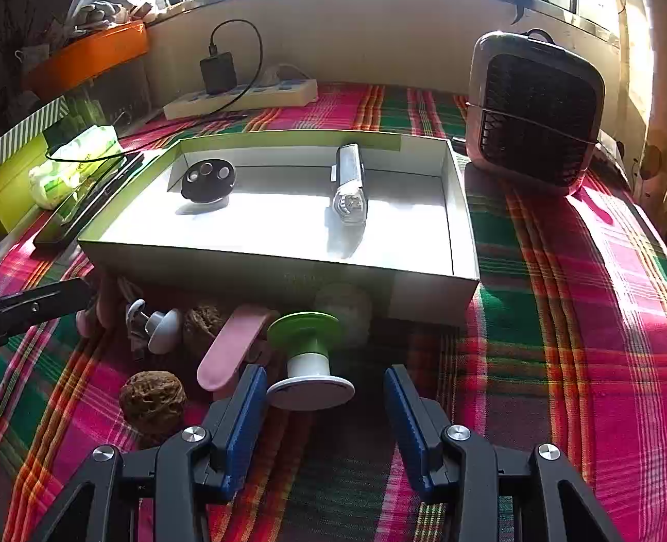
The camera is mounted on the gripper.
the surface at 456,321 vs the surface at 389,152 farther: the surface at 389,152
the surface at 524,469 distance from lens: 6.1 centimetres
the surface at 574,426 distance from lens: 10.6 centimetres
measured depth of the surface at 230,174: 23.5 centimetres
